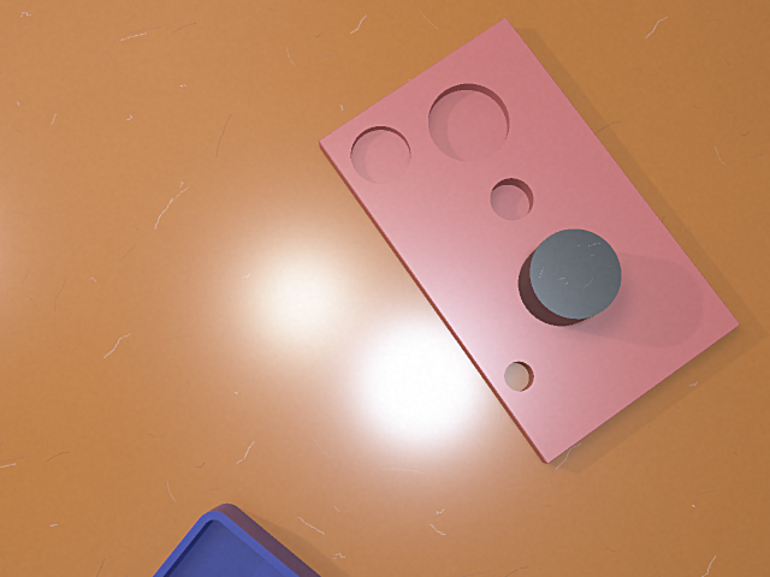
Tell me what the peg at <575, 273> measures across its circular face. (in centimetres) 4.6 centimeters.
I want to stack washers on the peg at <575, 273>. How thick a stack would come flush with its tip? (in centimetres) 3.6 centimeters.
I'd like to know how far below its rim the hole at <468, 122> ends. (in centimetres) 0.9 centimeters.
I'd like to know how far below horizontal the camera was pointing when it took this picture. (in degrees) 82°.
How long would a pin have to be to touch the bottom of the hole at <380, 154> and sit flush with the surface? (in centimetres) 0.7 centimeters.
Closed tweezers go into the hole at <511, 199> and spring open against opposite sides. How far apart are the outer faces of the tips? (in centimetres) 2.4 centimeters.
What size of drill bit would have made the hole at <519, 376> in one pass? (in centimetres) 1.6 centimeters.
